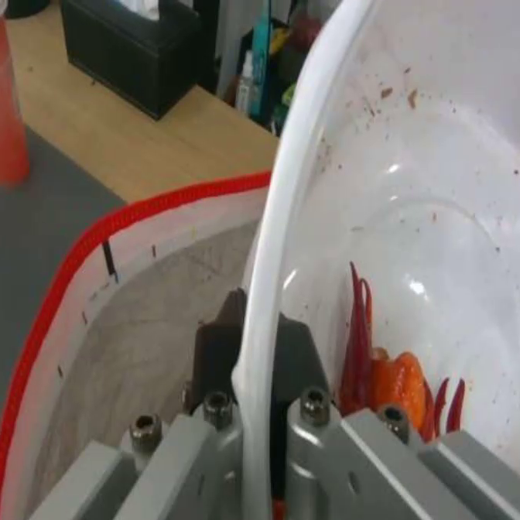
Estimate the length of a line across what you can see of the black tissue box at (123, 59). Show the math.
Real size ≈ 23.6 cm
Edge pixels: (69, 59), (203, 59)
Size in the image = 203 − 69 = 134 px
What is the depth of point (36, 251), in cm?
47.6
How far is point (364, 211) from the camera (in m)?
0.181
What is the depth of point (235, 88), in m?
1.026
